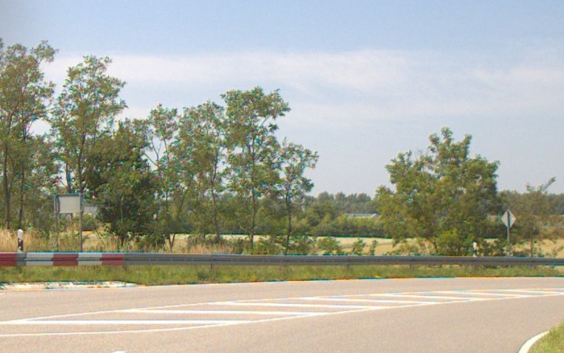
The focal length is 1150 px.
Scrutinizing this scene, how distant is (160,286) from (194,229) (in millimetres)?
13678

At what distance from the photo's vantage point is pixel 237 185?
45.2 m

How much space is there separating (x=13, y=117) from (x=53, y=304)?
17251 mm

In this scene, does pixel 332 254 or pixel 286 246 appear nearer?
pixel 286 246

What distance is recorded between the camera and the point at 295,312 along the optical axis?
24500mm

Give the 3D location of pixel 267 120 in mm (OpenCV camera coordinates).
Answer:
(-624, -2197, 47760)

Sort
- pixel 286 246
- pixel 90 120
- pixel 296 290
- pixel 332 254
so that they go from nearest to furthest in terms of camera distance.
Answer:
pixel 296 290 < pixel 90 120 < pixel 286 246 < pixel 332 254

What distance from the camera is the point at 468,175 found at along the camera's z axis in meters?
57.6

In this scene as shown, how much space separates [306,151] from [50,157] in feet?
35.4

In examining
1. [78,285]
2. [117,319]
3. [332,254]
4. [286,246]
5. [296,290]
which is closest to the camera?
[117,319]

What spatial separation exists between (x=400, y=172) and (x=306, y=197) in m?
12.8

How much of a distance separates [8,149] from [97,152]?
9.69ft

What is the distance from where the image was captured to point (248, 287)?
107ft

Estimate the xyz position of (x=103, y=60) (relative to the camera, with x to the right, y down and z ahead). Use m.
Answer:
(-6.22, -3.85, 39.96)

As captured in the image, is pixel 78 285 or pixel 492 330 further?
pixel 78 285

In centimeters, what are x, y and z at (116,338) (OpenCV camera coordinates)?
(-247, 230, 1696)

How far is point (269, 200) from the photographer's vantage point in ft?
159

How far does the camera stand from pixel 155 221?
41538 mm

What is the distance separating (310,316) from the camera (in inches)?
936

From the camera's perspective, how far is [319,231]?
150 feet

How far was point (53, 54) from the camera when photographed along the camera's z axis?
130ft

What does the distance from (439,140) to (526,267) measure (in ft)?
44.8

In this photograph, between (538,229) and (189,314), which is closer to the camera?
(189,314)
